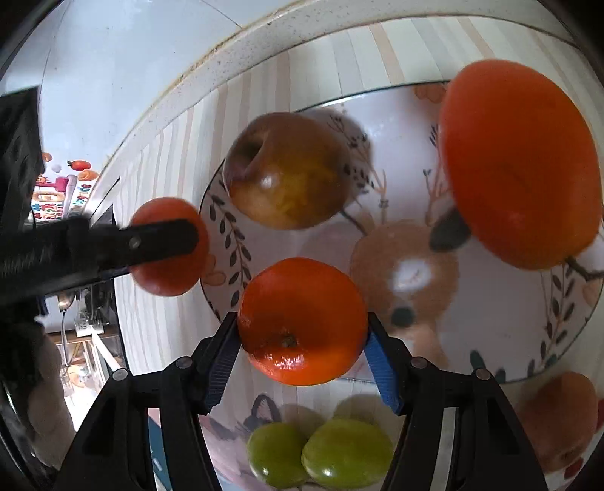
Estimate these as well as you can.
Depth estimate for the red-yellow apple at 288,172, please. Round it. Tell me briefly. Somewhere near 4 inches.
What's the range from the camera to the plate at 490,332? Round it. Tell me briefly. That's 3 inches.
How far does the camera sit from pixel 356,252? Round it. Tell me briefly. Around 5 inches.
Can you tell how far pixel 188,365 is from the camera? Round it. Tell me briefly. 3 inches from the camera.
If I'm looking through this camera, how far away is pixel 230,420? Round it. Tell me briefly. Roughly 8 inches from the viewpoint.
